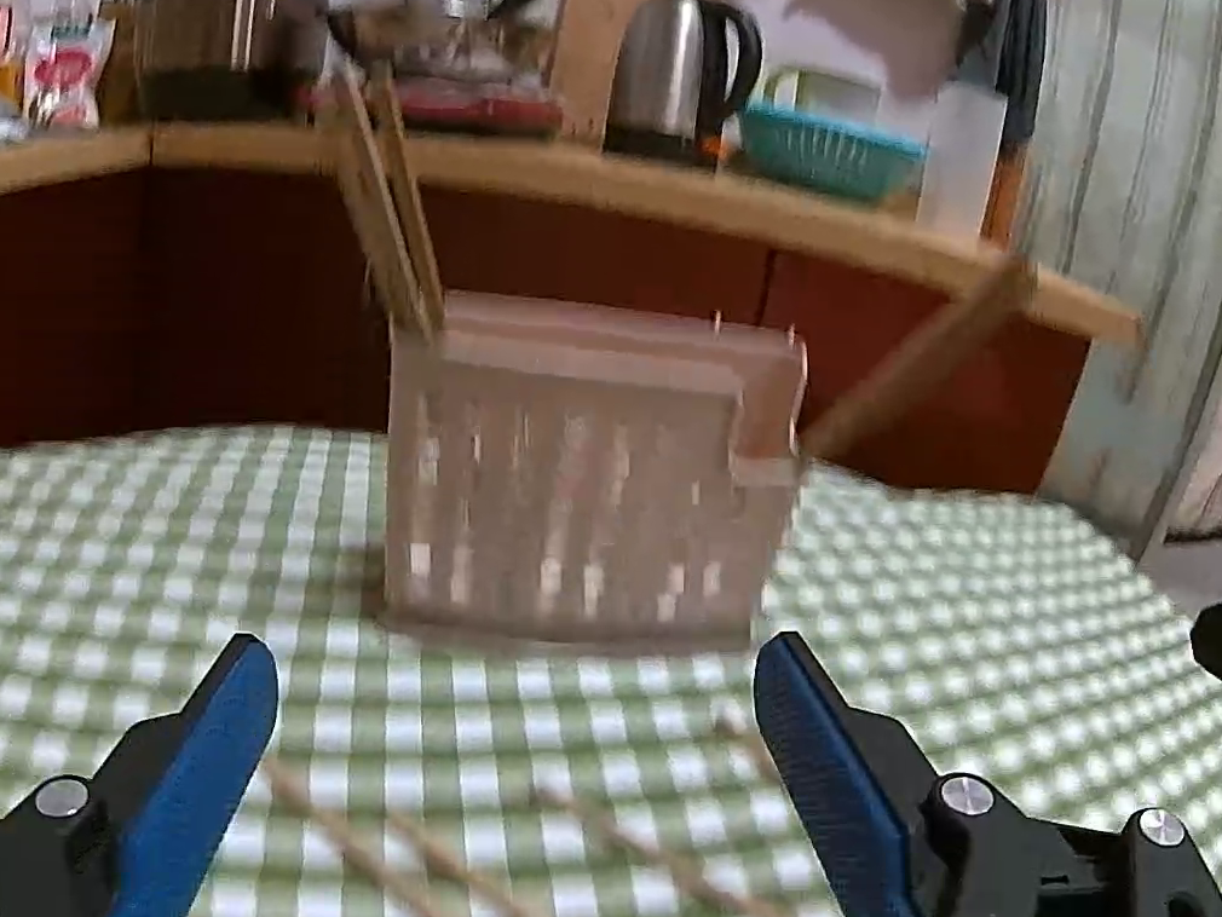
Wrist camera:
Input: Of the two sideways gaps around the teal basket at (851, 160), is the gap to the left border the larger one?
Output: Yes
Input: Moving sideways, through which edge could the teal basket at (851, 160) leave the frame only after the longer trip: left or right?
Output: Left
